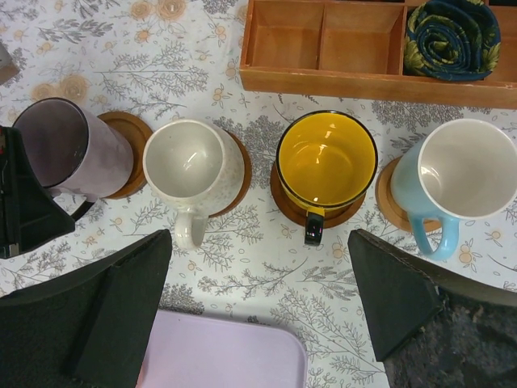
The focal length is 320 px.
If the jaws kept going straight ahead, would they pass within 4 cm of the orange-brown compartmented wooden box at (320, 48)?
No.
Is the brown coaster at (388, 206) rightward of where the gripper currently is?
Yes.
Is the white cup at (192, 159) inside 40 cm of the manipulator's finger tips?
Yes.
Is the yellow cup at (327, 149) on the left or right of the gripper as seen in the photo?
Right!
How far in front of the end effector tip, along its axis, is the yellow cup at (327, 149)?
0.191 m or so.
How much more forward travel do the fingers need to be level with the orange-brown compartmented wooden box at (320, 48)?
About 0.270 m along the axis.
